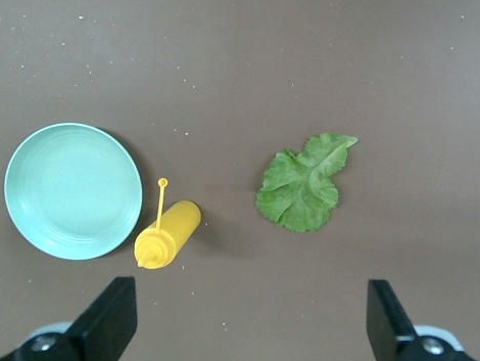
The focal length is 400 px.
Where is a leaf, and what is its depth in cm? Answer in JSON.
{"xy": [297, 194], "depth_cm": 57.5}
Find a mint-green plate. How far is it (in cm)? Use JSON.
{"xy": [73, 188], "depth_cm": 58.0}
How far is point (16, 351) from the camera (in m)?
0.105
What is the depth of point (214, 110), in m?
0.573
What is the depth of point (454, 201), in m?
0.582
